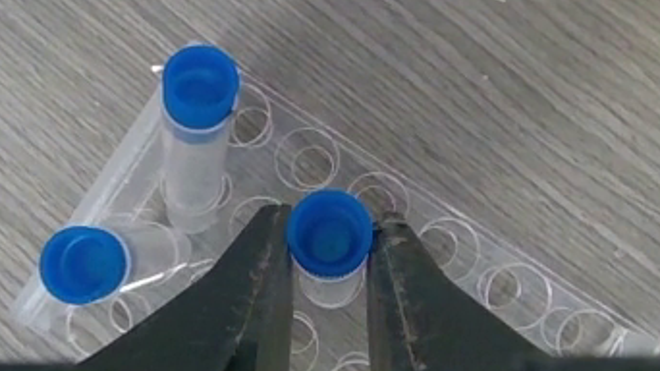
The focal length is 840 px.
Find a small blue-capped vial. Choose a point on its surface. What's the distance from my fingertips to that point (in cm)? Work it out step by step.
Where the fingertips would meet: at (326, 229), depth: about 14.9 cm
Small blue-capped vial: at (327, 228), depth: about 12.7 cm
Ahead = object depth - fingertip depth = 12.7 - 14.9 = -2.2 cm
Right of the fingertips: about 0.1 cm
Down from the fingertips: about -0.3 cm
Straight-line distance = sqrt(ahead^2 + right^2 + down^2) = sqrt((-2.2)^2 + 0.1^2 + (-0.3)^2) = 2.2 cm
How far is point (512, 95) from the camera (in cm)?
22.5
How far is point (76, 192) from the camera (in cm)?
22.3
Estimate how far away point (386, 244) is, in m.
0.123
